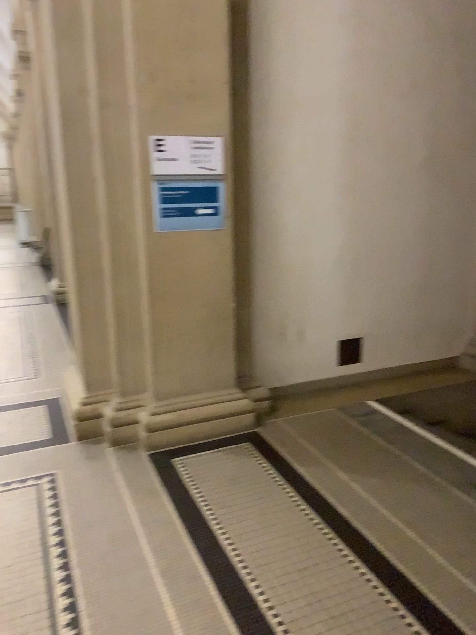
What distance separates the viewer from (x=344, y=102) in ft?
11.9

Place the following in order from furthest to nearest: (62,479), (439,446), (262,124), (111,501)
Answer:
(262,124) > (439,446) > (62,479) > (111,501)

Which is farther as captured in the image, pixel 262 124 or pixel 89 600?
pixel 262 124

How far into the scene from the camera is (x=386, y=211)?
3949 mm

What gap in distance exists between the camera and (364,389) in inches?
163

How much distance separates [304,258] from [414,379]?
1.46 meters

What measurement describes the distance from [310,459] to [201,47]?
7.79 feet

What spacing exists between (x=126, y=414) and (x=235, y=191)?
5.11ft

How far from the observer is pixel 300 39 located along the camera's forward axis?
339cm

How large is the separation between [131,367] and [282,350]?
3.72 feet

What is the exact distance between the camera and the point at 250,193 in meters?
3.46

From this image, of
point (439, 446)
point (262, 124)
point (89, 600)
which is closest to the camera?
point (89, 600)

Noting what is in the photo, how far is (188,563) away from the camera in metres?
2.20

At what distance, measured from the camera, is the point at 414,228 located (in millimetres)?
4070

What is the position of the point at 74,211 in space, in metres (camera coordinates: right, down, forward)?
(-0.99, -0.63, 3.16)

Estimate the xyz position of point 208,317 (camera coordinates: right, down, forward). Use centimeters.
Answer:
(-19, 1, 325)

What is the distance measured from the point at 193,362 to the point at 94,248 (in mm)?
923

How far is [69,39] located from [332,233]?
2065 mm

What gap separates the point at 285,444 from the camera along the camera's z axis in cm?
322

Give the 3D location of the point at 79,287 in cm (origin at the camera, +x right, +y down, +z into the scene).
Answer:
(-99, -17, 327)

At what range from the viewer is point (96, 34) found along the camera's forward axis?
2.88m

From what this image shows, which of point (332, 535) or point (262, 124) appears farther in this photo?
point (262, 124)

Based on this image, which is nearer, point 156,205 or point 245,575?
point 245,575
